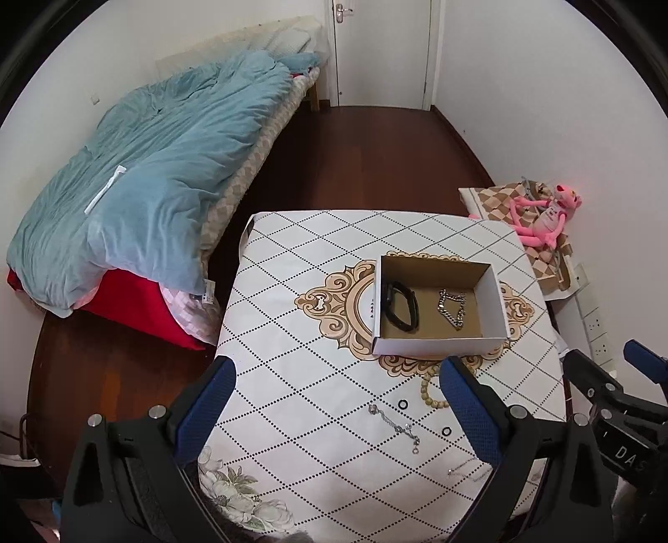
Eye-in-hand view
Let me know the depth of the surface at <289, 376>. The depth is 33 centimetres.
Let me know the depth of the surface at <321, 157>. The depth is 144 centimetres.
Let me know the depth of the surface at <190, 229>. The depth is 40 centimetres.
